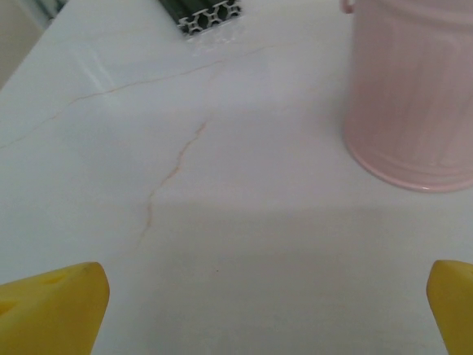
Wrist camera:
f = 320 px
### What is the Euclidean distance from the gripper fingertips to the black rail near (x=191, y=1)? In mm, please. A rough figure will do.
about 280 mm

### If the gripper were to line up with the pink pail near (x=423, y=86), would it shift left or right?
right

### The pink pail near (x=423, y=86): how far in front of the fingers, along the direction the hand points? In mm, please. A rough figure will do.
about 54 mm

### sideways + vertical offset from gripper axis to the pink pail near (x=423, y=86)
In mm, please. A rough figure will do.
right by 61 mm, then up by 44 mm

